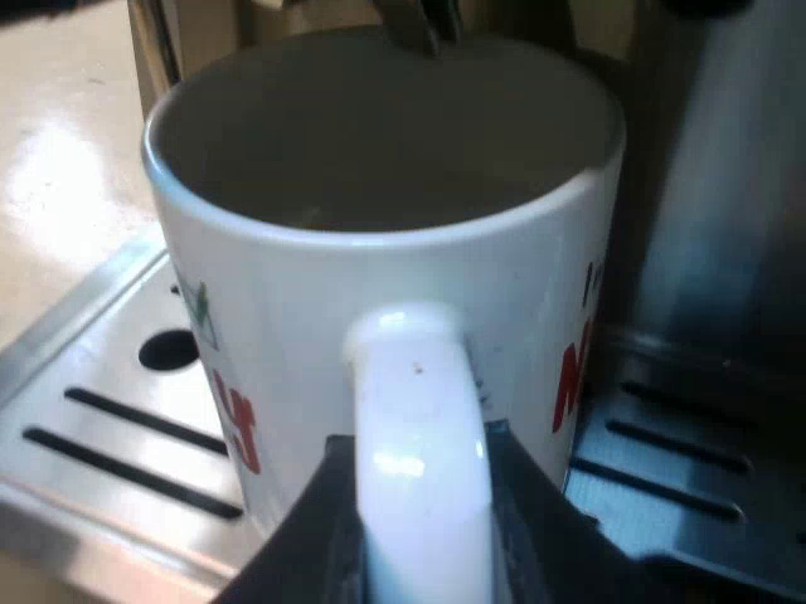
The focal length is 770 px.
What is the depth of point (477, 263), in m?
0.112
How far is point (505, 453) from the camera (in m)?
0.098
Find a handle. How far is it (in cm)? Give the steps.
Pixel: (414, 417)
Endpoints: (355, 461), (486, 450)
Size in pixels = √((486 − 355)² + (461 − 450)²) = 131 px
True size ≈ 1.6 cm
Depth = focal length × true size / size in pixels = 770 × 1.6 / 131 = 9.4 cm
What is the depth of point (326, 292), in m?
0.112
